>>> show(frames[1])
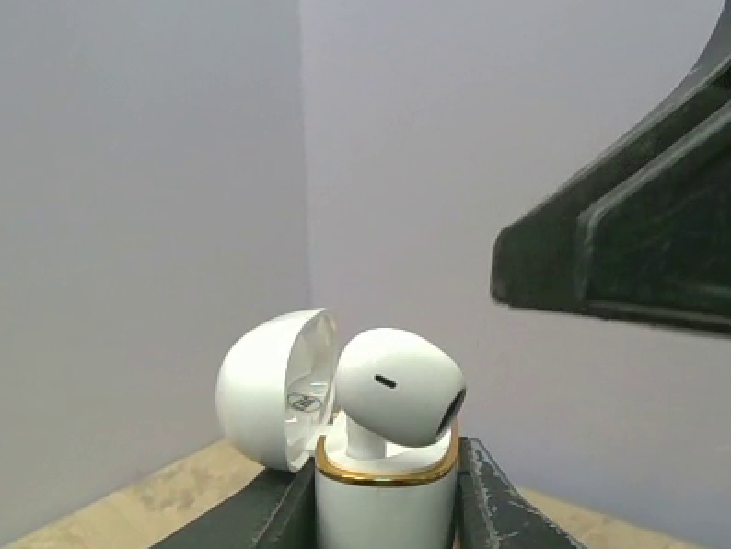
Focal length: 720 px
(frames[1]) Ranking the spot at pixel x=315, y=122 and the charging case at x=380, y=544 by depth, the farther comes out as the spot at pixel x=315, y=122.
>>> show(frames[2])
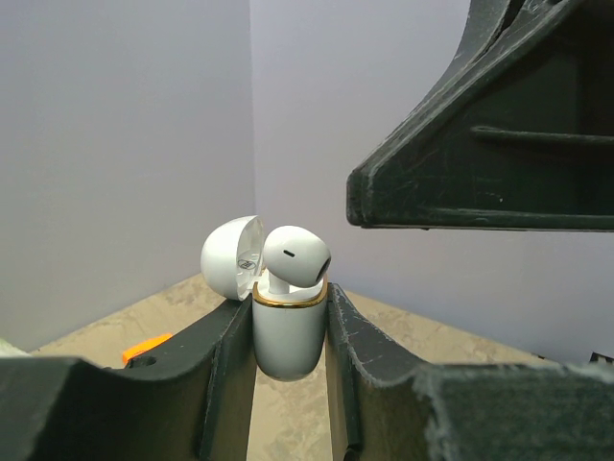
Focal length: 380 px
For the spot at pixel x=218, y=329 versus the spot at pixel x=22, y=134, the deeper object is the spot at pixel x=22, y=134.
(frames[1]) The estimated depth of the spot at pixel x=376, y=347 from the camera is 3.8 inches.
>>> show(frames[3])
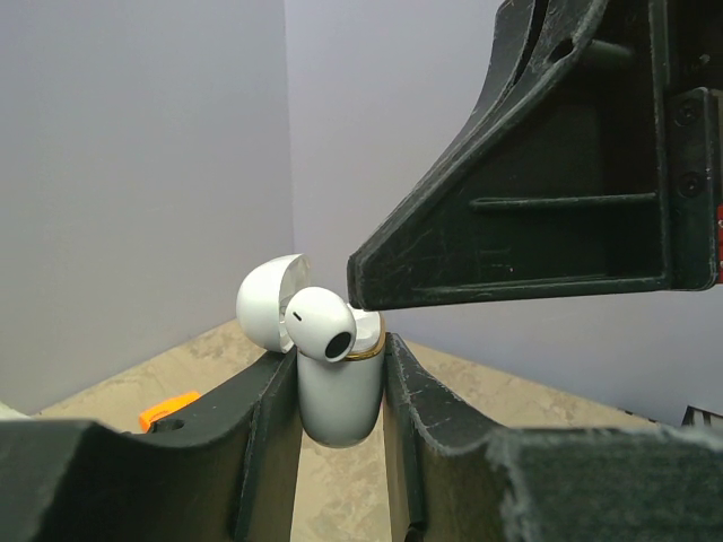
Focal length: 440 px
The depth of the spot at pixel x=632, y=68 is 4.4 inches.
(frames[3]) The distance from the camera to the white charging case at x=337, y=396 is 4.2 inches.
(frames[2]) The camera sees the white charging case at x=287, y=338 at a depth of 4.2 inches.
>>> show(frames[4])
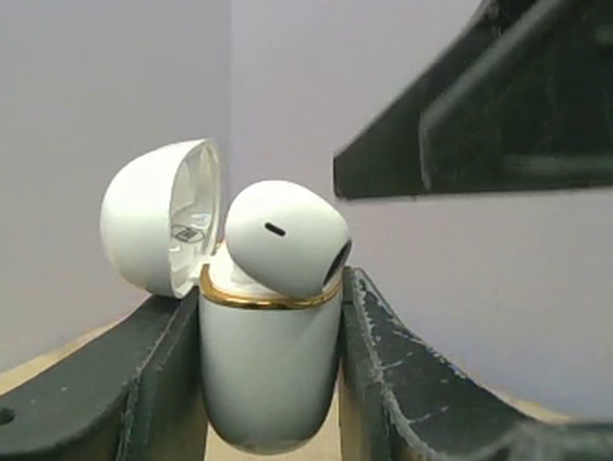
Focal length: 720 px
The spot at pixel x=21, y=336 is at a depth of 30.1 inches.
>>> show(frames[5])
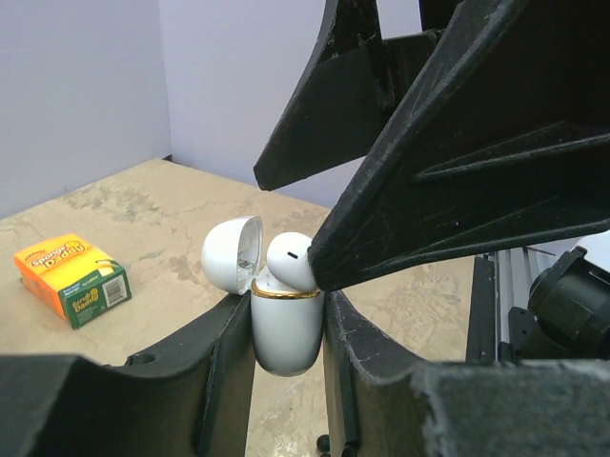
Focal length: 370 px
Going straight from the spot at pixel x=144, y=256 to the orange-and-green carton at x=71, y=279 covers 5.0 inches.
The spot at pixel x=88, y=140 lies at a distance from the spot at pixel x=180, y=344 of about 28.7 inches.
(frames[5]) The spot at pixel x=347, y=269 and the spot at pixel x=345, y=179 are 25.2 inches apart.
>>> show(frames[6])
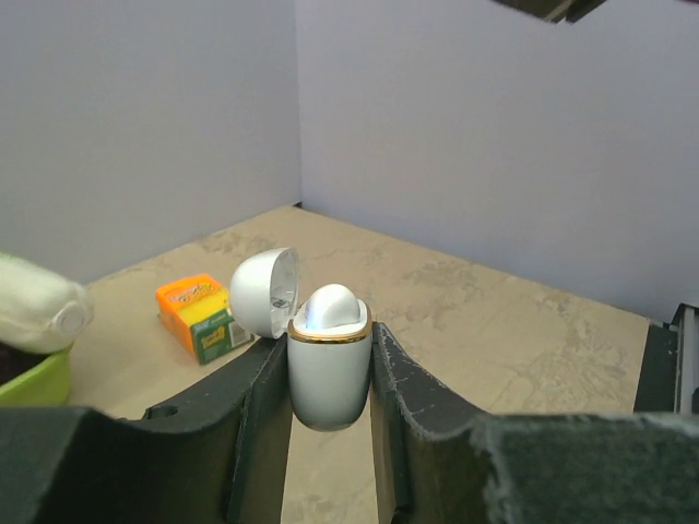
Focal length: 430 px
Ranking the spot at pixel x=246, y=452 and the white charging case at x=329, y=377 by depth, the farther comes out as the white charging case at x=329, y=377.
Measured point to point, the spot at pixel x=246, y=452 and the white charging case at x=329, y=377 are 1.5 inches apart.
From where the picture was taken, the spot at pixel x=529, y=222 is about 27.1 inches away.
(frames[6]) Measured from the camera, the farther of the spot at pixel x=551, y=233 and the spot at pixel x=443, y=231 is the spot at pixel x=443, y=231.
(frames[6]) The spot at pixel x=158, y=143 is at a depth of 26.3 inches.
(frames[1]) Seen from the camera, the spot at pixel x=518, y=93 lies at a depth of 27.9 inches.
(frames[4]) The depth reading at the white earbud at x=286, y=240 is 3.9 inches.
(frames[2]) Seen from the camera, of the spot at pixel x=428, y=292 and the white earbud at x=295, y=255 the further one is the spot at pixel x=428, y=292.
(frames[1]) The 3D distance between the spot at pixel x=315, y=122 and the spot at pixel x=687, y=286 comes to 31.6 inches.
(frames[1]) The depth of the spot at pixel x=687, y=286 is 4.0 inches.
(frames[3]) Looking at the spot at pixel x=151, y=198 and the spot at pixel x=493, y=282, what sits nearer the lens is the spot at pixel x=493, y=282.
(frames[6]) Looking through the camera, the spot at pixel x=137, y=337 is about 20.7 inches away.
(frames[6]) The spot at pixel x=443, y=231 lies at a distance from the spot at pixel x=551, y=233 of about 7.4 inches.
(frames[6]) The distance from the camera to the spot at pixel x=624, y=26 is 20.7 inches.
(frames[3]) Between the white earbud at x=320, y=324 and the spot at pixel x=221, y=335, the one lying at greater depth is the spot at pixel x=221, y=335.
